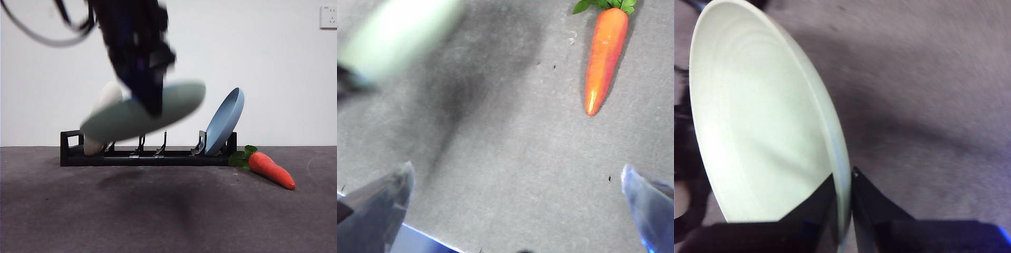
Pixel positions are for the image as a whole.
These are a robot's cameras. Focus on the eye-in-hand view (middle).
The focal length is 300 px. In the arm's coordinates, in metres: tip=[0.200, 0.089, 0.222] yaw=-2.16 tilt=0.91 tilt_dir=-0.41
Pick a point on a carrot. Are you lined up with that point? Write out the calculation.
Carrot: at (604, 54)
Spot straight below the gripper: (564, 240)
Offset right in the image ≈ 0.064 m
Offset up in the image ≈ 0.201 m
Image right, in the arm's axes = (cos(yaw), sin(yaw)) = (cos(-2.16), sin(-2.16)) = (-0.556, -0.831)
Image up, in the arm's axes = (-sin(yaw), cos(yaw)) = (0.831, -0.556)
Move = offset right × image right + offset up × image up = 0.064 × (-0.556, -0.831) + 0.201 × (0.831, -0.556) = (0.131, -0.165) m
Goal = tip + move = (0.200, 0.089) + (0.131, -0.165) = (0.331, -0.076) m
Length of the move = √(0.131² + (-0.165)²) = 0.211 m
Lined up (within 0.02 m)? 0.211 ≥ 0.02, so no
